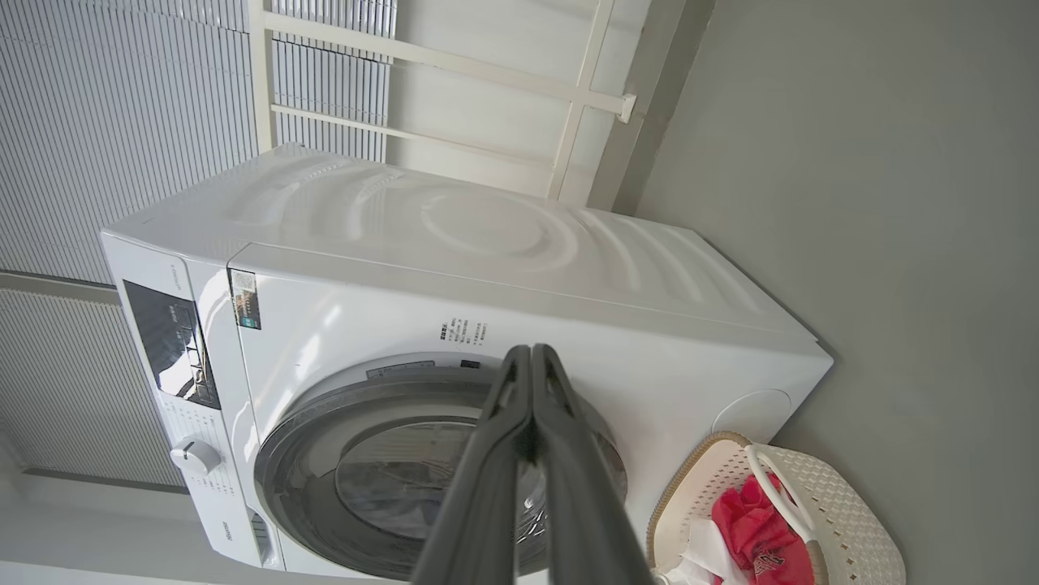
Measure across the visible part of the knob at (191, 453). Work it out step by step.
True size ≈ 6.4 cm
Edge pixels: (180, 441), (210, 472)
Apparent size = √((210 − 180)² + (472 − 441)²) = 43 px
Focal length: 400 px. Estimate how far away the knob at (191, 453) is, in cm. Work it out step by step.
Depth = focal length × true size ÷ apparent size = 400 × 6.4 ÷ 43 = 59.5 cm
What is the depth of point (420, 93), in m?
1.292
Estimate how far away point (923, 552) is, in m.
0.414
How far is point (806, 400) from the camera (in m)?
0.595
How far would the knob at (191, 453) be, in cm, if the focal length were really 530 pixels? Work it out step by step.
Depth = focal length × true size ÷ apparent size = 530 × 6.4 ÷ 43 = 78.9 cm
